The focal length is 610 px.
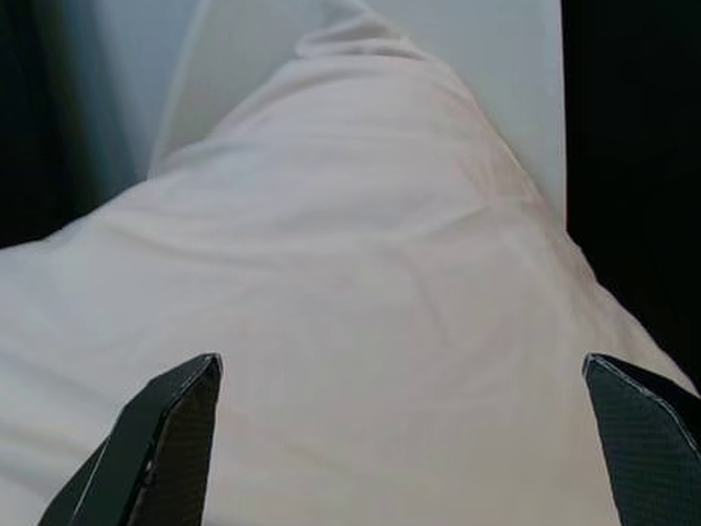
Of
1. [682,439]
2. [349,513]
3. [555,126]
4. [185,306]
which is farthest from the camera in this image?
[555,126]

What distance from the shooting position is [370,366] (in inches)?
10.00

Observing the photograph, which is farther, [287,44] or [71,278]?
[287,44]

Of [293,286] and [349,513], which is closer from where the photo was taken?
[349,513]

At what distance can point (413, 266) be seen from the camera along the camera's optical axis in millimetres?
288

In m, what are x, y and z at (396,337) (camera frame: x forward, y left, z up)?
(0.263, -0.020, -0.032)

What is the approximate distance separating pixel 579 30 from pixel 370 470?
12.17 inches

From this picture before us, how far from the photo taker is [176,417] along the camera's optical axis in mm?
89

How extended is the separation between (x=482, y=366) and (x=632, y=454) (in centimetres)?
17.1

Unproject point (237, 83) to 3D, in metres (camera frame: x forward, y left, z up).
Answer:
(0.472, 0.086, 0.136)

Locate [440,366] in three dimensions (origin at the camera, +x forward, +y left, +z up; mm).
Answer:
(260, -38, -44)

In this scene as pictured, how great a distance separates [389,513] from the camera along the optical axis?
22.2 cm

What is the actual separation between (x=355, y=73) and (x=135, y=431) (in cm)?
34.6

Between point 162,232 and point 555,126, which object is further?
point 555,126

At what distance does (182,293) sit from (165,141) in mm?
255

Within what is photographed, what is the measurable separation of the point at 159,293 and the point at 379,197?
12.3 cm

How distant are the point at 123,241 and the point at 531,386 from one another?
21.0 centimetres

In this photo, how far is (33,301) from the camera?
0.933 feet

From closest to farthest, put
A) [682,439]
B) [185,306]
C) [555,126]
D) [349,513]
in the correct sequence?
[682,439]
[349,513]
[185,306]
[555,126]

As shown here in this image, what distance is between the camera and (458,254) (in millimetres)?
292

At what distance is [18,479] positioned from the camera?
0.224 m

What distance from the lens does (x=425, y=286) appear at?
0.918ft

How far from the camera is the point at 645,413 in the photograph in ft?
0.296
